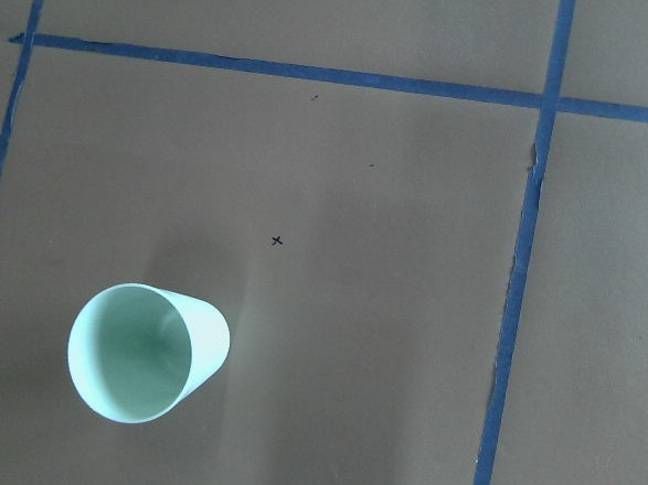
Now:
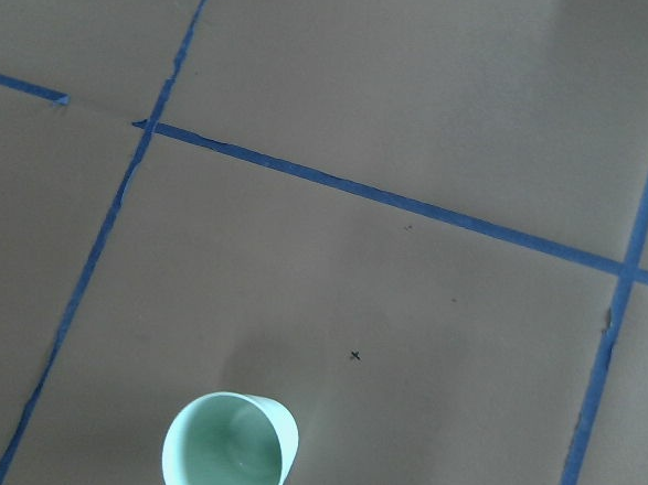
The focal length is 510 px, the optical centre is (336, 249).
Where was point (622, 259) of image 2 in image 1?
[541, 91]
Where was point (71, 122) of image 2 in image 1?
out of view
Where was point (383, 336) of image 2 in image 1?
[303, 216]
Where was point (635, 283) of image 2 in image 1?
[557, 113]
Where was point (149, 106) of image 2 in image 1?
[23, 18]
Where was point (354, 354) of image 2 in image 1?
[276, 239]
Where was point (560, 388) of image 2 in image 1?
[491, 235]
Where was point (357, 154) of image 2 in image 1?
[250, 29]
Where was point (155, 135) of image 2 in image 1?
[34, 47]
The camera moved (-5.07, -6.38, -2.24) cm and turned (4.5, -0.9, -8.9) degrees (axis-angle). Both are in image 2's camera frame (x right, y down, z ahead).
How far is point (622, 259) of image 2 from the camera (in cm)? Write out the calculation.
In image 1: (541, 91)
Lens distortion: small
Without the rotation = (541, 91) rotated by (-4.5, 0.9, 8.9) degrees = (565, 166)
Parallax in y = 166 - 259 = -93 px
Pixels from centre = 166 - 249 = -83 px
Depth = (focal length · move down - pixels from centre · move ahead) / parallax = (510 · (-6.38) - (-83) · (-2.24)) / (-93) = (-3253.8 - 185.92) / (-93) = -3439.72 / (-93) = 37.0 cm
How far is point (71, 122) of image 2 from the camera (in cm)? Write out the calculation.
In image 1: out of view, so can't triangulate
Depth by eye ≈ 45.9 cm
